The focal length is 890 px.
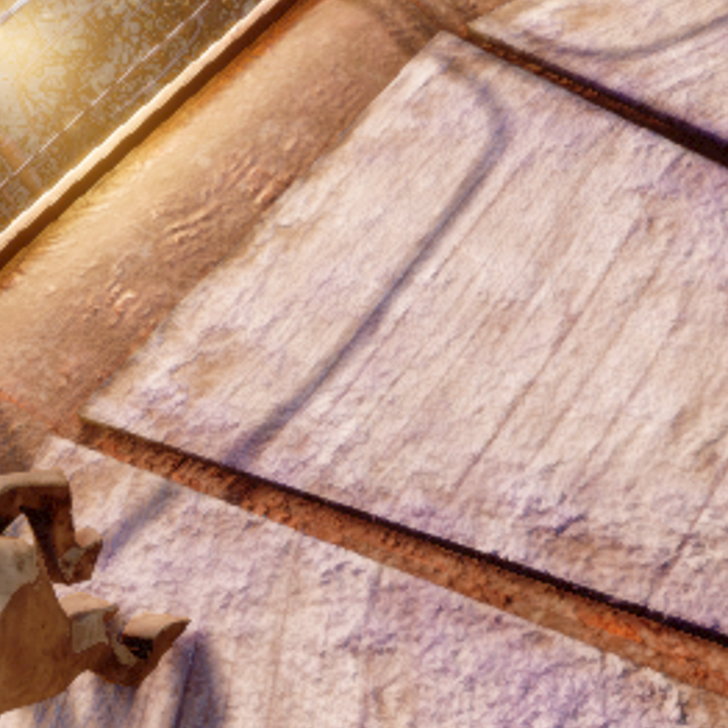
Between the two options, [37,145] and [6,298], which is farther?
[37,145]

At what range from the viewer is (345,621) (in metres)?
1.75

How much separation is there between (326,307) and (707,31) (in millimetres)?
1294

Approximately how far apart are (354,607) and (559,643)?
37 centimetres

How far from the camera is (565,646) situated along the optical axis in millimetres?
1617

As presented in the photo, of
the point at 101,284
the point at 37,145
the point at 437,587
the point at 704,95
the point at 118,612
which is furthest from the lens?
the point at 37,145

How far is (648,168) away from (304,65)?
1.17m

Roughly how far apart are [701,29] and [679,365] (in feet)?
3.64

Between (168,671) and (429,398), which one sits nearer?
(168,671)

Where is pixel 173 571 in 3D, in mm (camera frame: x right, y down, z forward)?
(-404, 413, 1909)

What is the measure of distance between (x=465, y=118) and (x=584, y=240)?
22.8 inches

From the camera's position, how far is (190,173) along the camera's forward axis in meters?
2.61

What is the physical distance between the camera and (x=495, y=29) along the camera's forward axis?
272cm

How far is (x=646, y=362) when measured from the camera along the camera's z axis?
192 centimetres

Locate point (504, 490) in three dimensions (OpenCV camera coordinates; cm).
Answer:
(26, 22, 183)

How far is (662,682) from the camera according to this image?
1.55 m

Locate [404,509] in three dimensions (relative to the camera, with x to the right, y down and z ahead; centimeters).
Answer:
(7, 27, 186)

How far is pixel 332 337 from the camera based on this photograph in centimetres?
218

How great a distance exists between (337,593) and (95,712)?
52 cm

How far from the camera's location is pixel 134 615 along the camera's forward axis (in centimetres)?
188

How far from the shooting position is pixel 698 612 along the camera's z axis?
161 centimetres

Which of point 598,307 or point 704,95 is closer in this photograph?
point 598,307

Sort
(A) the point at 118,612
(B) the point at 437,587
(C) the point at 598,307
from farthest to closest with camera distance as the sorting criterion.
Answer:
(C) the point at 598,307, (A) the point at 118,612, (B) the point at 437,587
